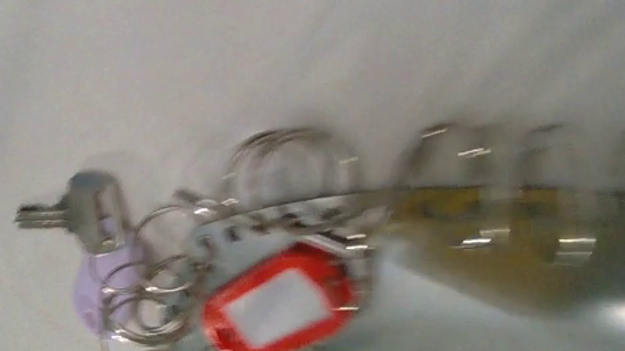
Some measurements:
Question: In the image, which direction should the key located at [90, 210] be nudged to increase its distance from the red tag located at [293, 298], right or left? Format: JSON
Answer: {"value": "left"}

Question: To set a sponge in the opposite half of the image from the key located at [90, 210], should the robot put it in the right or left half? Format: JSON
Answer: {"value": "right"}

